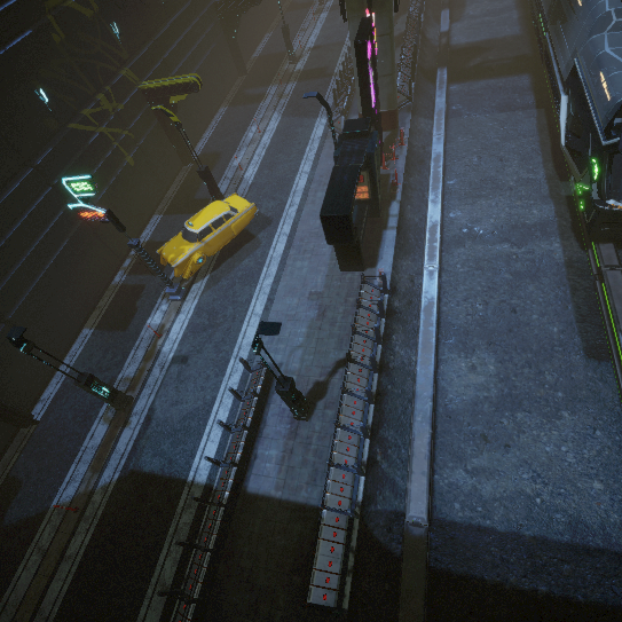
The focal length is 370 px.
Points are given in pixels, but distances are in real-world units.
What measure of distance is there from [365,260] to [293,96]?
17.6 m

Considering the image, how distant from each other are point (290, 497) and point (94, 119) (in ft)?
64.8

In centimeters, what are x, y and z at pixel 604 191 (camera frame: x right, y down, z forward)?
(1042, -420, 1298)

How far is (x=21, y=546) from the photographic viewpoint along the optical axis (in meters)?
12.6

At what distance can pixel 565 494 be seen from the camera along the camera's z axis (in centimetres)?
1062

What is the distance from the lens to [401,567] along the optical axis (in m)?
9.96

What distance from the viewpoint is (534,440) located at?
11.7 meters

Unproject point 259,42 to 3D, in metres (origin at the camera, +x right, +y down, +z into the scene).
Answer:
(-4.72, -24.66, 35.44)

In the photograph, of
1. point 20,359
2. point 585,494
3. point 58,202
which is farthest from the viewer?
point 58,202

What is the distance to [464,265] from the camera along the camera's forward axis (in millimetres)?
16497

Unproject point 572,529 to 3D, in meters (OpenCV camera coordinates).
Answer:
(7.56, 6.35, 10.08)

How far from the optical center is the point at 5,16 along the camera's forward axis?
595 inches

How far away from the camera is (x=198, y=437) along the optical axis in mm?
13423

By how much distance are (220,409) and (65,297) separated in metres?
9.97

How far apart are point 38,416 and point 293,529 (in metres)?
12.4

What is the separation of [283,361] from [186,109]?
20679mm

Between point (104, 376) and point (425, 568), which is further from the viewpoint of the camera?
point (104, 376)

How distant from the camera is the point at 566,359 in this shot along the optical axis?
511 inches

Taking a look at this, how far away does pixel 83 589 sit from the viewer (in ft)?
37.0

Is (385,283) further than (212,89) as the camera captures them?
No

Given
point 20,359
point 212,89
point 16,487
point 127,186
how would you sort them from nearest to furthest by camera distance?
point 16,487 < point 20,359 < point 127,186 < point 212,89

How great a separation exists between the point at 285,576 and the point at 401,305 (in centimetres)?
1059
